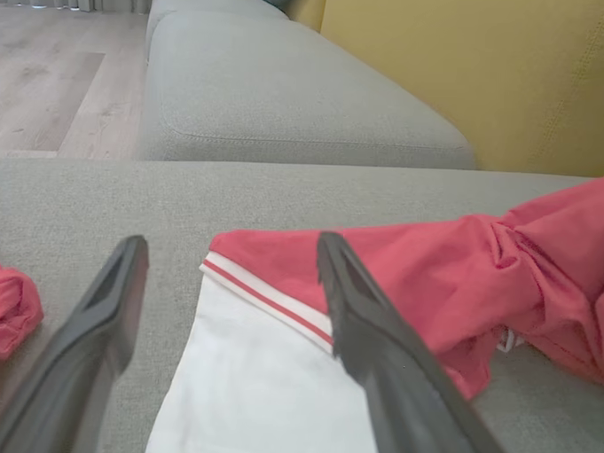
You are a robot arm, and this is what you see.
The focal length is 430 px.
Camera-to-pixel (160, 343) range? Use m. Format: JSON
=> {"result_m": 0.250}
What's the z-distance of pixel (537, 313) from the camera? Use m. Format: JSON
=> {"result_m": 0.274}
Is the distance from the camera to pixel (186, 355) greater than the distance to pixel (344, 54)? Format: JSON
=> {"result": false}
From the camera, how far is pixel (466, 114)? Use m. Format: JSON
=> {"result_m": 0.870}
Does pixel (250, 402) sit beyond the 0.5 m mark from the camera? Format: JSON
=> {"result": false}
